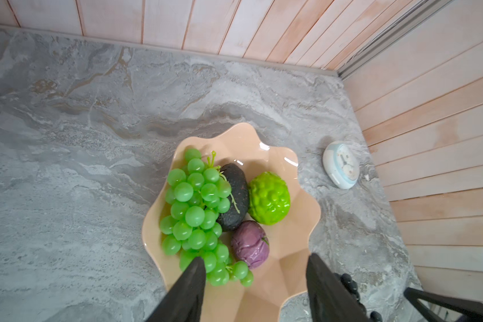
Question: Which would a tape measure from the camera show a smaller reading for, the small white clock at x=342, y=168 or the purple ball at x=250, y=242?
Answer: the purple ball

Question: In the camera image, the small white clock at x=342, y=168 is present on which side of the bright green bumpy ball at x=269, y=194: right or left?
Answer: right

